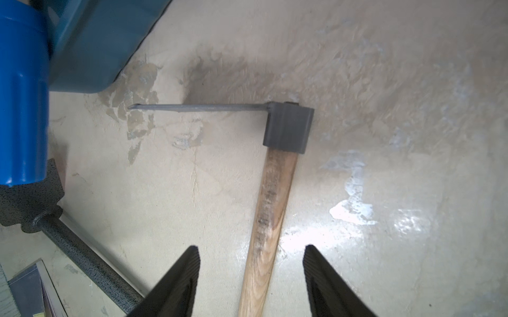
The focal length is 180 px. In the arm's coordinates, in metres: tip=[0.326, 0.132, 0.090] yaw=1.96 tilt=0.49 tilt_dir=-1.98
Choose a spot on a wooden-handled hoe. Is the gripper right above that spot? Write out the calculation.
Wooden-handled hoe: at (271, 209)
Going straight down, the gripper lands at: (274, 216)
Error right in the picture ≈ -0.004 m
Error up in the picture ≈ 0.006 m
Picture right, in the arm's axes = (cos(yaw), sin(yaw)) = (cos(1.96), sin(1.96)) = (-0.379, 0.925)
Picture up, in the arm's axes = (-sin(yaw), cos(yaw)) = (-0.925, -0.379)
Move = error right * picture right + error up * picture up = -0.004 * (-0.379, 0.925) + 0.006 * (-0.925, -0.379) = (-0.004, -0.006) m
Goal = tip + move = (0.326, 0.132) + (-0.004, -0.006) = (0.322, 0.126) m
Length of the move = sqrt((-0.004)^2 + (-0.006)^2) = 0.007 m
Lined up (within 0.02 m)? 0.007 < 0.02, so yes
